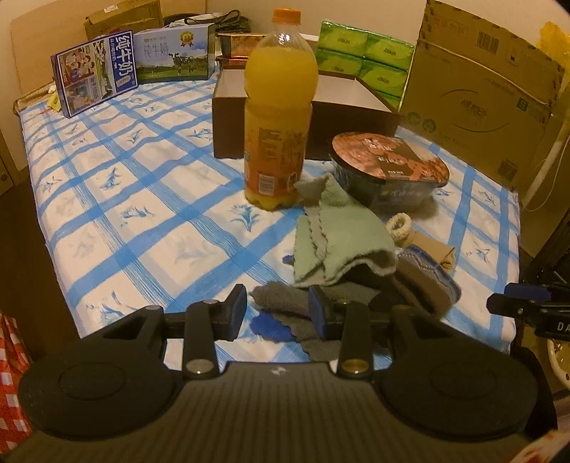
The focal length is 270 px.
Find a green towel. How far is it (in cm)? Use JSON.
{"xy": [339, 235], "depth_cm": 30.5}
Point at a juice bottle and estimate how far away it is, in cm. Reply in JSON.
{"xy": [281, 71], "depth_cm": 25.2}
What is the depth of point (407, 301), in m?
0.255
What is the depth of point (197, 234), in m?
0.340
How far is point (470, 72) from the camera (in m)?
0.441
